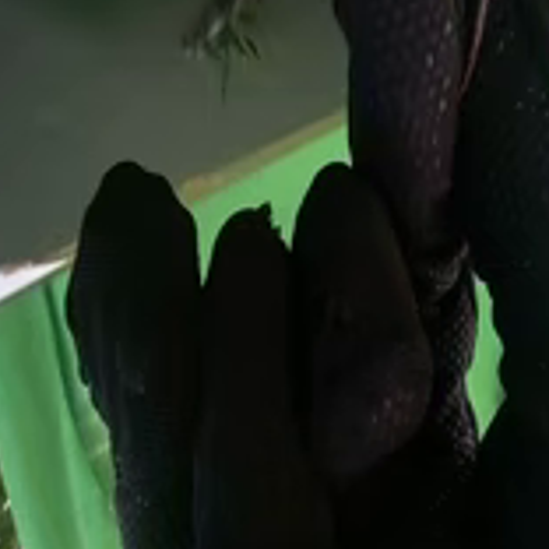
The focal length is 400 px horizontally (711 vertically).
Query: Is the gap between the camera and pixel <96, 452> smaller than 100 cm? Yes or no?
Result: no
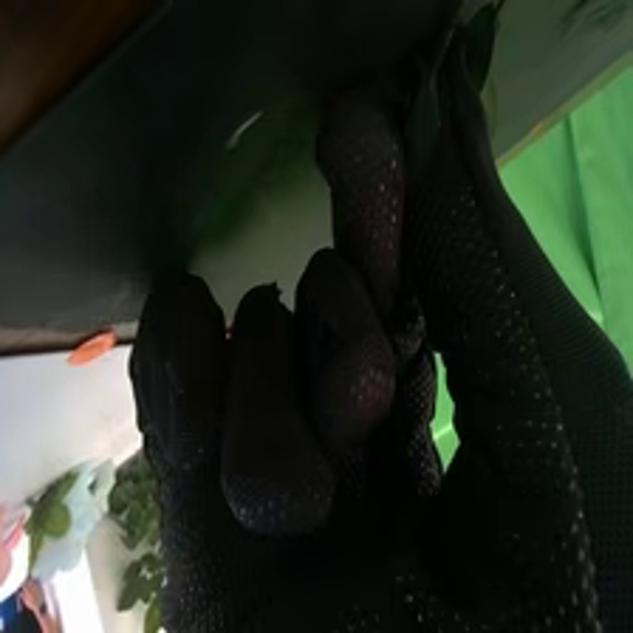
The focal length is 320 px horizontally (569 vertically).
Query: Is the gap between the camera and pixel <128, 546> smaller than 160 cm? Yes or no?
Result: no
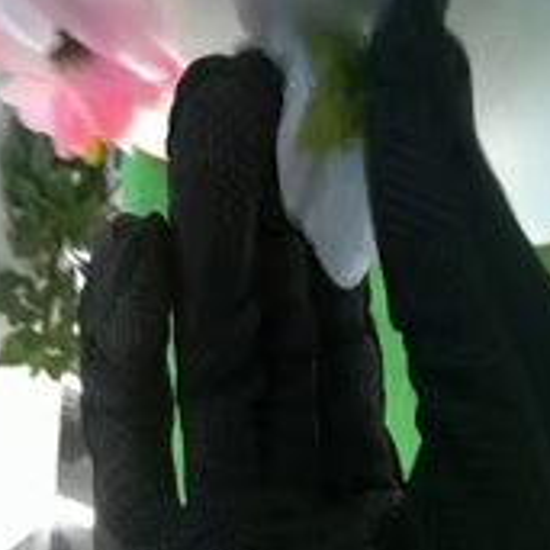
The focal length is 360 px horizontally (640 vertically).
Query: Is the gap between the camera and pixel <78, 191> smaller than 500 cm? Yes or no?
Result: yes
